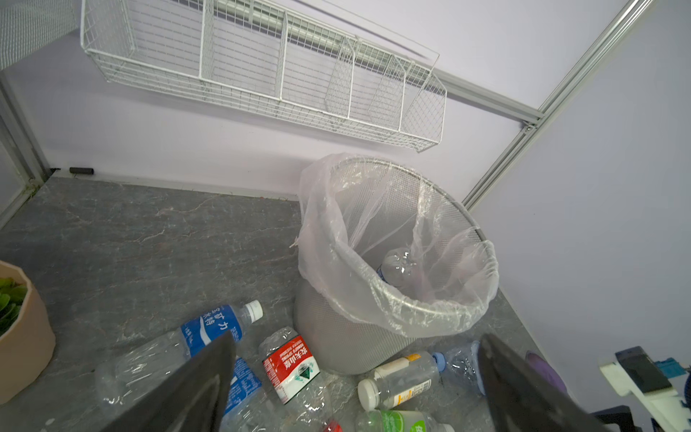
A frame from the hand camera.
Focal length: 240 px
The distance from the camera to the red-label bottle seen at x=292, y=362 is 37 centimeters.
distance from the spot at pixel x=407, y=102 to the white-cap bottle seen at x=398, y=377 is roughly 57 centimeters
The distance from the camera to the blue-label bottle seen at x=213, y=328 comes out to 36 centimeters.
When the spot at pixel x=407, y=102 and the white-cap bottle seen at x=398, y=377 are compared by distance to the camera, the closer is the white-cap bottle seen at x=398, y=377.
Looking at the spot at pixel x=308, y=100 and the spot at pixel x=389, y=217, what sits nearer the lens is the spot at pixel x=389, y=217.
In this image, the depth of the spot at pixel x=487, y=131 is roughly 75 centimeters.
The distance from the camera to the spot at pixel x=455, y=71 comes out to 59 centimeters.
